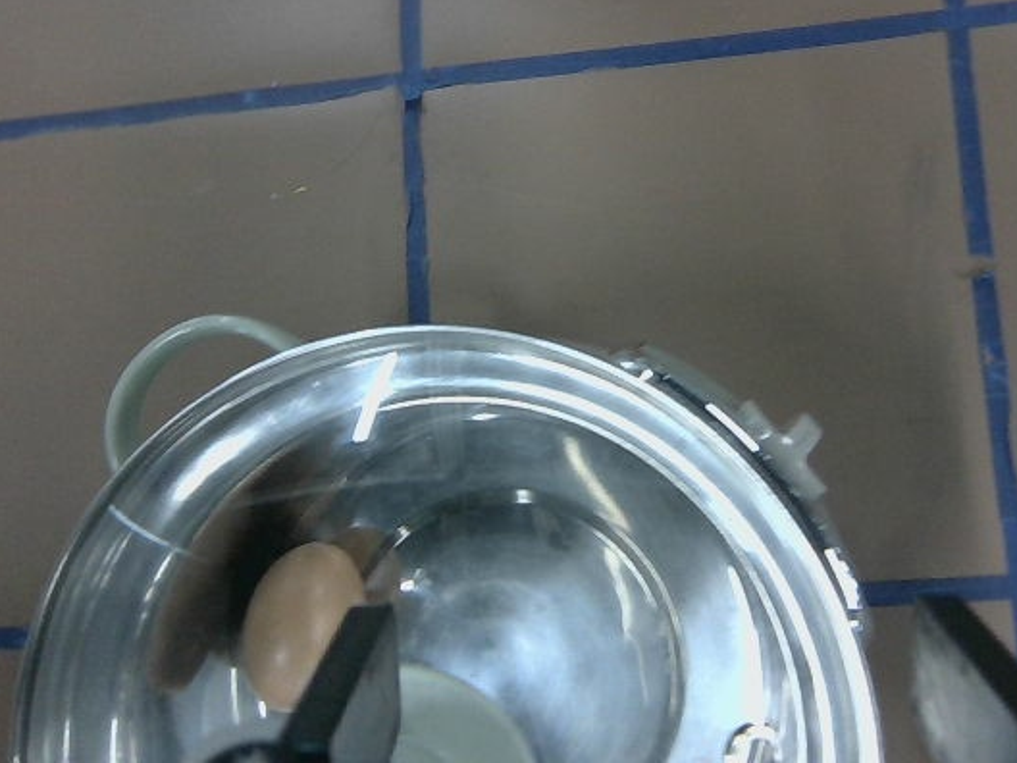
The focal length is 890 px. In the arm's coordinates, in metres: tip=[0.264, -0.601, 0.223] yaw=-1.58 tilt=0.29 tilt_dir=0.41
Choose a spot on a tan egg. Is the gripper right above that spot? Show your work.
Tan egg: at (301, 600)
Going straight down, the gripper lands at: (674, 538)
Offset right in the picture ≈ -0.131 m
Offset up in the picture ≈ -0.018 m
Picture right, in the arm's axes = (cos(yaw), sin(yaw)) = (cos(-1.58), sin(-1.58)) = (-0.009, -1.000)
Picture up, in the arm's axes = (-sin(yaw), cos(yaw)) = (1.000, -0.009)
Move = offset right * picture right + offset up * picture up = -0.131 * (-0.009, -1.000) + (-0.018) * (1.000, -0.009) = (-0.017, 0.131) m
Target = tip + move = (0.264, -0.601) + (-0.017, 0.131) = (0.247, -0.470) m
Distance to move = sqrt((-0.017)^2 + 0.131^2) = 0.132 m
Lined up (within 0.02 m)? 0.132 >= 0.02, so no
